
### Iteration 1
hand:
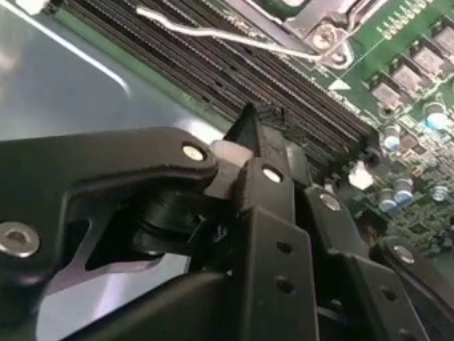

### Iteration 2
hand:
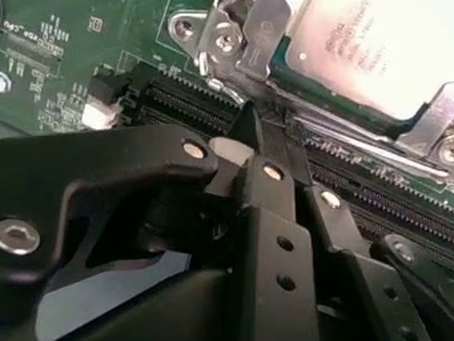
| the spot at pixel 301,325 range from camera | 0.075 meters |
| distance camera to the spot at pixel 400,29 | 0.127 meters |
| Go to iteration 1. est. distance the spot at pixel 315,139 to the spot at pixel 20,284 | 0.179 meters |
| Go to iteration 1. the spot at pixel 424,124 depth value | 0.218 meters |
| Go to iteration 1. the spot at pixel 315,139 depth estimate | 0.231 meters |
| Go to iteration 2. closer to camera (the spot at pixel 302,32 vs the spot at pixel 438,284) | the spot at pixel 438,284 |
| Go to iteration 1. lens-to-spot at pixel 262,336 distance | 0.070 meters |
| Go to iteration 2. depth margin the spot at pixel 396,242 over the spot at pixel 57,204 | 0.044 meters |
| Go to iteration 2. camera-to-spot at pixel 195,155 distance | 0.111 meters |
